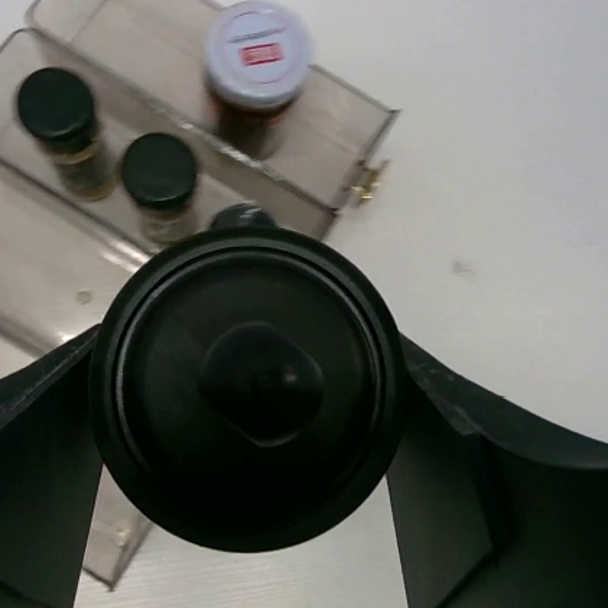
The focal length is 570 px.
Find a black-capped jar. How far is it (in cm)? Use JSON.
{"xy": [246, 380], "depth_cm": 8.5}
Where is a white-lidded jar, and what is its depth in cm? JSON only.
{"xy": [257, 55], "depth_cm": 31.2}
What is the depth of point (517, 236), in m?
0.417
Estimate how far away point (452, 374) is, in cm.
10.7
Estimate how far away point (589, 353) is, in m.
0.406
